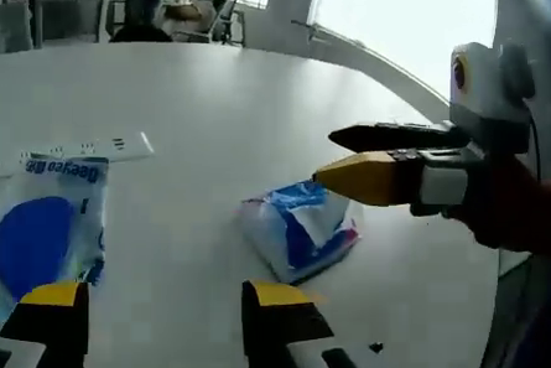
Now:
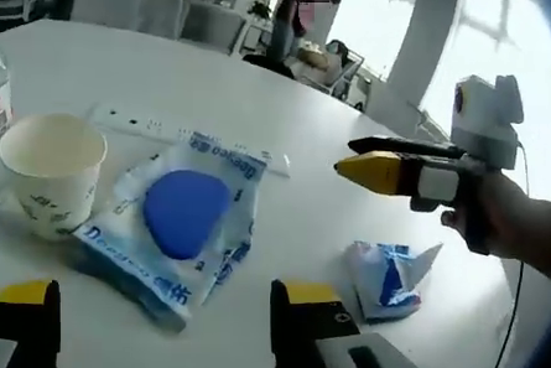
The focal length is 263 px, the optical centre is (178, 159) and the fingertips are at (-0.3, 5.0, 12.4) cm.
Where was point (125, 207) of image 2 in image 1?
out of view
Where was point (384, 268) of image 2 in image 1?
[282, 227]
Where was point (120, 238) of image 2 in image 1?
out of view
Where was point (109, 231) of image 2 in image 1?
out of view
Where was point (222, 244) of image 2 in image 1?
[75, 268]
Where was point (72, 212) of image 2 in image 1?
out of view
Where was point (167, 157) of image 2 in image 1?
[4, 197]
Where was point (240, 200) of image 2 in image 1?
[87, 210]
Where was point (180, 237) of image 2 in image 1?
[30, 278]
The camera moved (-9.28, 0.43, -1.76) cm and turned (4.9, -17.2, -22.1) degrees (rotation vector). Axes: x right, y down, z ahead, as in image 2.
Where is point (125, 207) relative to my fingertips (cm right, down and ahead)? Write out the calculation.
In image 1: out of view, so can't triangulate
Depth ≈ 21.1 cm
Right of the camera ≈ -4.3 cm
Down from the camera ≈ 4.0 cm
Offset = (right, down, depth) - fingertips = (-4.3, 4.0, 21.1) - (-0.3, 5.0, 12.4) = (-4.0, -1.0, 8.7) cm
Between the fingers? no
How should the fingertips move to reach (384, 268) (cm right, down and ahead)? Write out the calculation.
In image 1: (282, 227)
Lens distortion: too large to triangulate
Depth ≈ 21.0 cm
Right of the camera ≈ 23.4 cm
Down from the camera ≈ 12.3 cm
Offset = (right, down, depth) - fingertips = (23.4, 12.3, 21.0) - (-0.3, 5.0, 12.4) = (23.7, 7.3, 8.6) cm
Between the fingers? no
